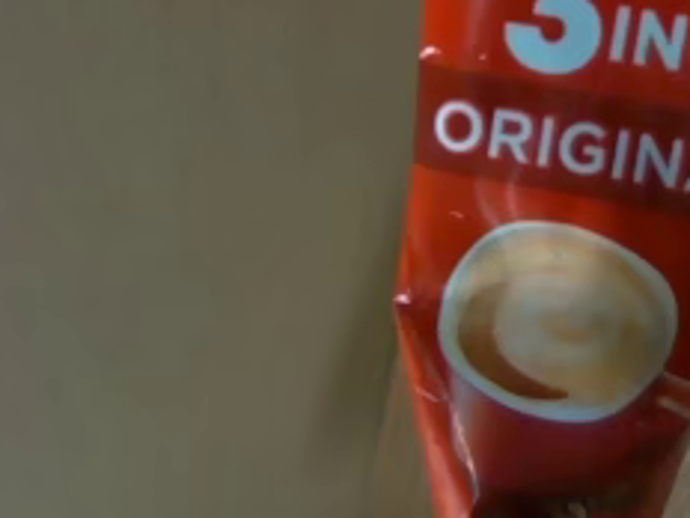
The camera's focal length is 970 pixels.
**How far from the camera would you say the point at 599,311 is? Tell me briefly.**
The point at 599,311 sits 75 millimetres from the camera.

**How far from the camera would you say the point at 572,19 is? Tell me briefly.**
The point at 572,19 sits 70 millimetres from the camera.

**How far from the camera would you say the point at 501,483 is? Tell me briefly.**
The point at 501,483 sits 80 millimetres from the camera.

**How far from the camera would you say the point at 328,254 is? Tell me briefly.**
The point at 328,254 sits 401 millimetres from the camera.

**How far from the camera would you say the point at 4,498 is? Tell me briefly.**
The point at 4,498 sits 451 millimetres from the camera.

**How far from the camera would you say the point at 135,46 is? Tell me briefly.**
The point at 135,46 sits 271 millimetres from the camera.

